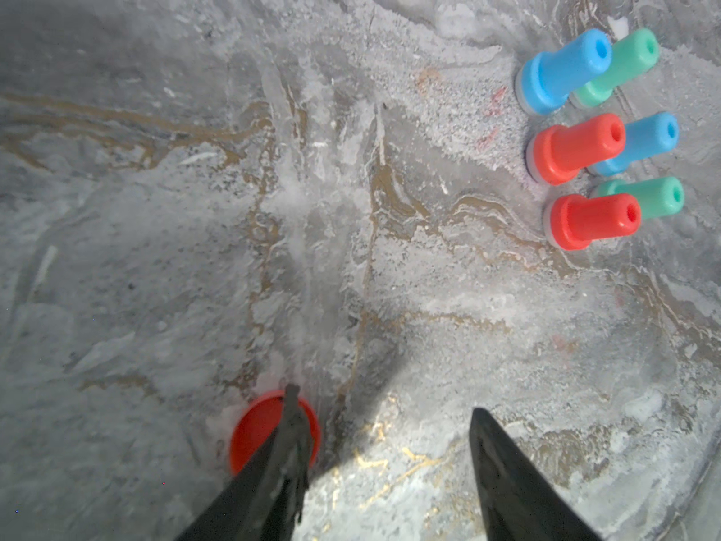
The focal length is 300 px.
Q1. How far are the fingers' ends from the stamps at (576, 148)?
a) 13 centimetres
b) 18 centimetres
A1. a) 13 centimetres

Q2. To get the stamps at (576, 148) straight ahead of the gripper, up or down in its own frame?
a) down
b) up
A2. b) up

